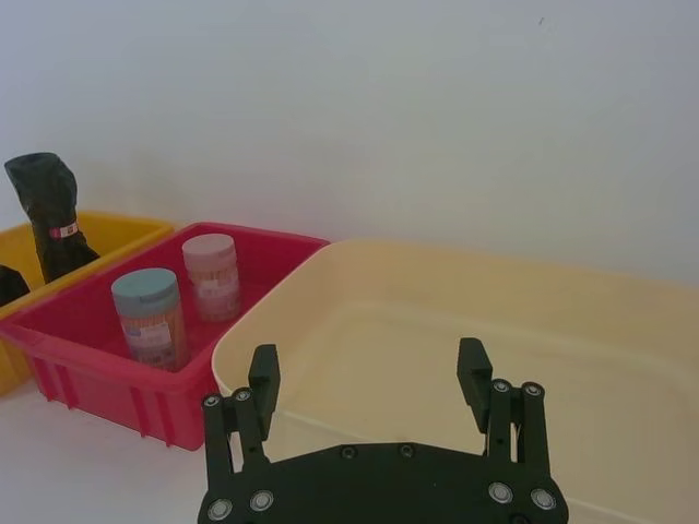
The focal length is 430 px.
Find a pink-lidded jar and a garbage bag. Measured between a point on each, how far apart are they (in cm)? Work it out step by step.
Pink-lidded jar: pixel (210, 253), depth ≈ 40.5 cm
Garbage bag: pixel (45, 185), depth ≈ 40.6 cm
Offset across the image ≈ 17.2 cm
Depth offset = 40.6 − 40.5 = 0.1 cm
Distance = √(offset across the image² + depth offset²) = √(17.2² + 0.1²) = 17.2 cm
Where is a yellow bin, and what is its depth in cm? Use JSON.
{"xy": [115, 235], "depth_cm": 53.2}
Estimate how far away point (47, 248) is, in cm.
43.4
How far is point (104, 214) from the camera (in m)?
0.532
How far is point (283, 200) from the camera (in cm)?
49.0
